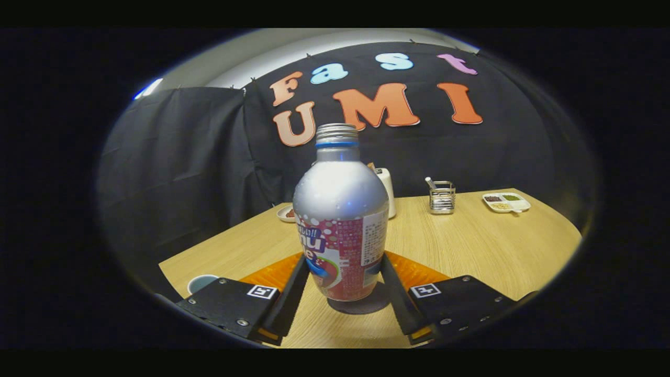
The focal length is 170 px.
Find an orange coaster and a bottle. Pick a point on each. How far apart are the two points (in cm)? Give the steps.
Orange coaster: at (362, 307), depth: about 19.0 cm
Bottle: at (340, 220), depth: about 9.7 cm
Difference in the image plane: about 18.0 cm
Depth difference = 19.0 - 9.7 = 9.3 cm
Distance = sqrt(difference in the image plane^2 + depth difference^2) = sqrt(18.0^2 + 9.3^2) = 20.3 cm
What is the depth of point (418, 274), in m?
0.093
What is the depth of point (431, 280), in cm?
8.2
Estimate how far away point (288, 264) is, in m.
0.118
